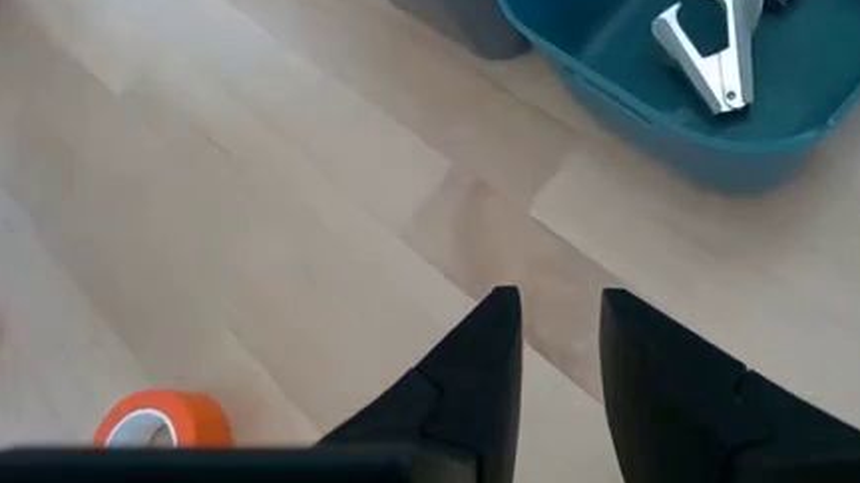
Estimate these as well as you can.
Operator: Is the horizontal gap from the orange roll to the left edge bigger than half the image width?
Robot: no
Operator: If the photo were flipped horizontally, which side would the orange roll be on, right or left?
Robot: right
